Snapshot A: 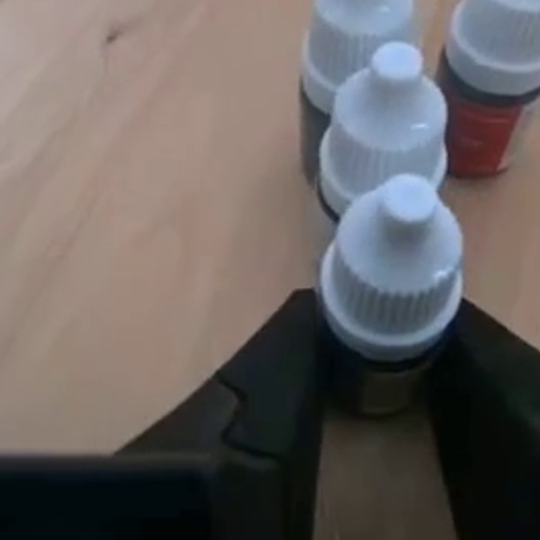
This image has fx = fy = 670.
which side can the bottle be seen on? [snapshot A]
right
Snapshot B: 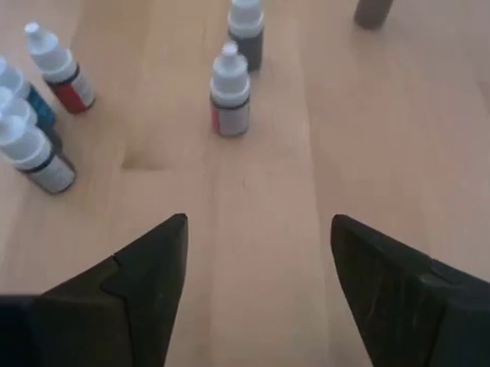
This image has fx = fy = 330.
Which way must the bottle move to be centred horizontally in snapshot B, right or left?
right
